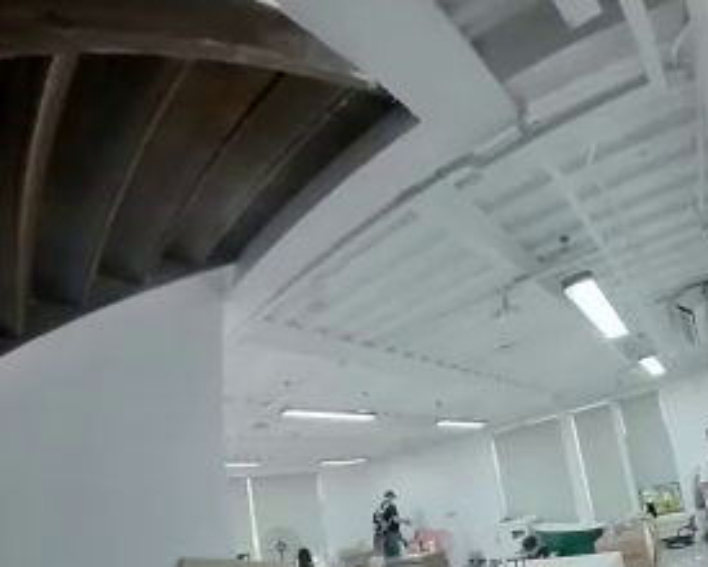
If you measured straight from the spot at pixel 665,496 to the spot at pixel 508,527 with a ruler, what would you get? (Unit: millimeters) Straight line: 2333 millimeters.
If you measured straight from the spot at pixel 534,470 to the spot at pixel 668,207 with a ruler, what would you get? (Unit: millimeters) Straight line: 4130 millimeters.
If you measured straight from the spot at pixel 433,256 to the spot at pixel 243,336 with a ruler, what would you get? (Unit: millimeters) Straight line: 1301 millimeters.
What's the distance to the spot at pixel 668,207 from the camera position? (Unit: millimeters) I'd say 1782 millimeters.
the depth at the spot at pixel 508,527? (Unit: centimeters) About 445.3 centimeters from the camera.
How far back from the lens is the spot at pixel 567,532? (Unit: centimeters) It's 387.6 centimeters away.
